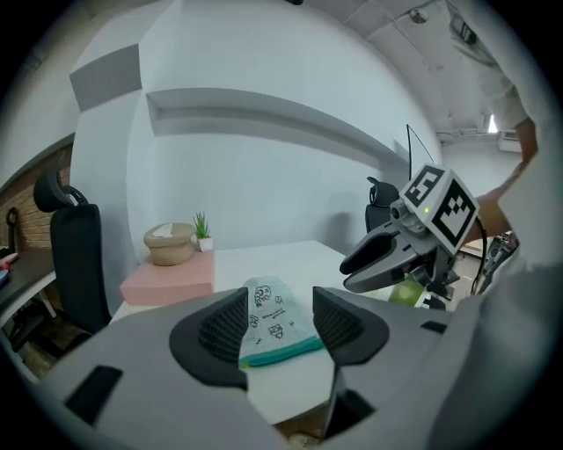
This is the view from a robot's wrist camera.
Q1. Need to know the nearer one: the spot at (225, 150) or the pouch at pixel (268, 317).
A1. the pouch at pixel (268, 317)

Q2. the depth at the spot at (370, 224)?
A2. approximately 0.530 m

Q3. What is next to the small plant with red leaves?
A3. The plant's leaves are green; a beige basket-like container is beside it.

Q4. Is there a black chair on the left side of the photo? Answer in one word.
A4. Yes

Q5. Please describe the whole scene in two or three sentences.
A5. A gripper with black ridged fingers faces a white table with a pale printed pouch on it, and another gripper carrying black-and-white square markers is at the right. Further back on the table, a beige basket-like container and a small potted plant sit by a pink block. Black chairs and white walls are visible beyond the table.

